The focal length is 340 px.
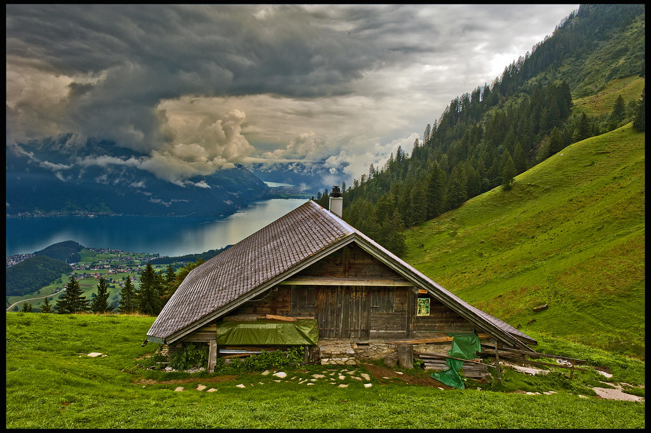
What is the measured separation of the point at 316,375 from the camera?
40.3 ft

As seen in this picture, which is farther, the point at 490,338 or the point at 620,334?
the point at 620,334

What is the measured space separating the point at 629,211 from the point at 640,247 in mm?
13747

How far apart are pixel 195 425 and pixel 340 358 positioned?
667 centimetres

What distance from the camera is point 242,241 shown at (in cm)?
2608

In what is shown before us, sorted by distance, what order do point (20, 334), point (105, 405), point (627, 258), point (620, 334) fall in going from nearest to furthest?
1. point (105, 405)
2. point (20, 334)
3. point (620, 334)
4. point (627, 258)

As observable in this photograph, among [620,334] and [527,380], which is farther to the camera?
[620,334]

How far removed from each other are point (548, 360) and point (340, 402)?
41.9 ft

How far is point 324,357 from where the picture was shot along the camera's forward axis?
1345cm

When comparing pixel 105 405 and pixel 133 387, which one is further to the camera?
pixel 133 387

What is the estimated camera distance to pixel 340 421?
8570mm

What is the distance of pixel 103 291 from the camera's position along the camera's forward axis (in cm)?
4566

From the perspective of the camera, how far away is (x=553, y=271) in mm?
36656

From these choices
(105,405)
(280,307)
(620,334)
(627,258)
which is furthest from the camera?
(627,258)

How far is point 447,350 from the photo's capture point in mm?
13766

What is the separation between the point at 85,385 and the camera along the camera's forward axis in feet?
33.7

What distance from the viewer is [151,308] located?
46719 millimetres

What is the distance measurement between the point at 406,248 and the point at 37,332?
62.3 metres

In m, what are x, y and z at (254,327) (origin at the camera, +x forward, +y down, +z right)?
(12.90, 4.26, -2.74)

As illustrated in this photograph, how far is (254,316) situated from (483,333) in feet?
30.9

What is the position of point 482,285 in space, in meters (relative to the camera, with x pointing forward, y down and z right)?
(43.09, 8.84, 20.13)

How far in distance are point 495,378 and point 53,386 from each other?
15085 millimetres

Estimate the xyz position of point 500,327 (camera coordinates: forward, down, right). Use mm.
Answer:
(15203, 5023, 7939)
